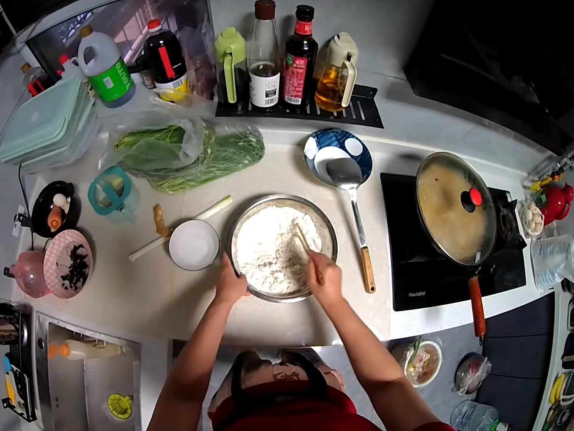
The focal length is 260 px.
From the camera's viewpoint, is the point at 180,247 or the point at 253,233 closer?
the point at 180,247

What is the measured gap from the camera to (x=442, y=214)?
0.61 m

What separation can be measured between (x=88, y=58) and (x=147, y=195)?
0.47 meters

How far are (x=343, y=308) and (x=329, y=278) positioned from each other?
6.6cm

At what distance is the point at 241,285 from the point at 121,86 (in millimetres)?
651

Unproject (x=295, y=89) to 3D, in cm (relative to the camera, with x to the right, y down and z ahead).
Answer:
(2.5, -26.5, 49.9)

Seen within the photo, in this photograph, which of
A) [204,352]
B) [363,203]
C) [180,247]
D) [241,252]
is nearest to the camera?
[204,352]

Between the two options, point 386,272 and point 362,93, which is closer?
point 362,93

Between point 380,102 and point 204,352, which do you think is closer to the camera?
point 204,352

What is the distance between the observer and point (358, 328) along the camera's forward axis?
0.44m

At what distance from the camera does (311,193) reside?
0.76 meters

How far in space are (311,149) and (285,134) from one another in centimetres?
9.6

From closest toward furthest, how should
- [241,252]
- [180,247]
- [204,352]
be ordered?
1. [204,352]
2. [180,247]
3. [241,252]

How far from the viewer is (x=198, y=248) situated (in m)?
0.59

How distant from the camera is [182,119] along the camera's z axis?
1.686 feet

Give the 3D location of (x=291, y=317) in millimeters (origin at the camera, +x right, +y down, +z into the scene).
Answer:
(17, 258, 619)

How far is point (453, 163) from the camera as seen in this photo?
627 mm

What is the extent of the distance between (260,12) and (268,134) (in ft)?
1.39

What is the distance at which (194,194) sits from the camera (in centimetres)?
70.8

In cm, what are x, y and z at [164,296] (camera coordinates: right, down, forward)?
(-32.0, 21.6, 60.2)

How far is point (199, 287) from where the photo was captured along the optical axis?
62.2cm

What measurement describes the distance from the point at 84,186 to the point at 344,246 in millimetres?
868

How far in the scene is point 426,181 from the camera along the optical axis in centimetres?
63.0
